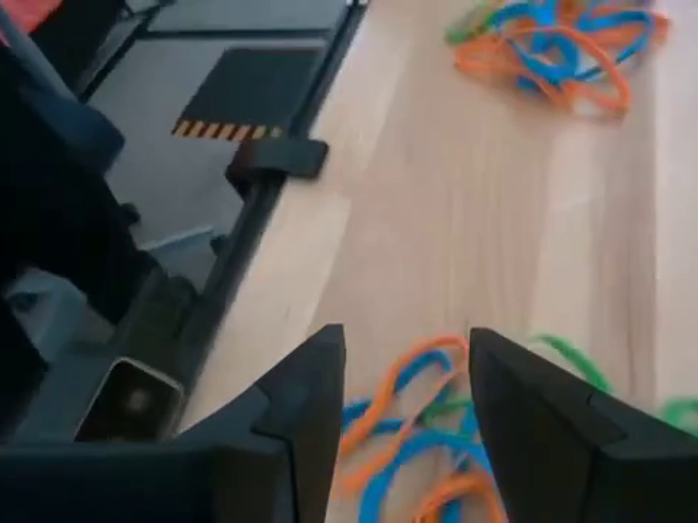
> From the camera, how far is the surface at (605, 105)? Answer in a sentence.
Seen from the camera, the surface at (605, 105) lies at a depth of 0.239 metres.
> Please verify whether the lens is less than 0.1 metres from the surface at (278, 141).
nope
